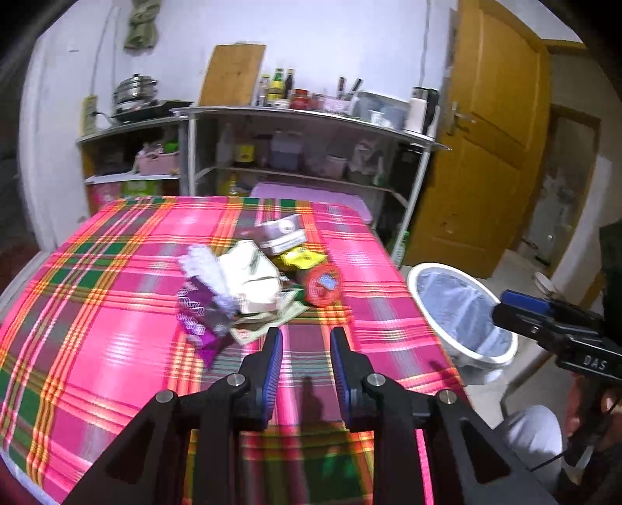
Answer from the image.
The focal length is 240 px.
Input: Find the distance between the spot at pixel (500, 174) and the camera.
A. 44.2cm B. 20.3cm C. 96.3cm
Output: C
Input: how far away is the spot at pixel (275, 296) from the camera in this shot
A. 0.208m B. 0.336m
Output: A
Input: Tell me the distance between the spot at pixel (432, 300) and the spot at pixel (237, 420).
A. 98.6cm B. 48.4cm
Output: B
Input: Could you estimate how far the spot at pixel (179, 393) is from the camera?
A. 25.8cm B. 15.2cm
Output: B
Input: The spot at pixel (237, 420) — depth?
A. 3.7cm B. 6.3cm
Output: B
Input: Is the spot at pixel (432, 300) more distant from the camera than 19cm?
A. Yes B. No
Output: A
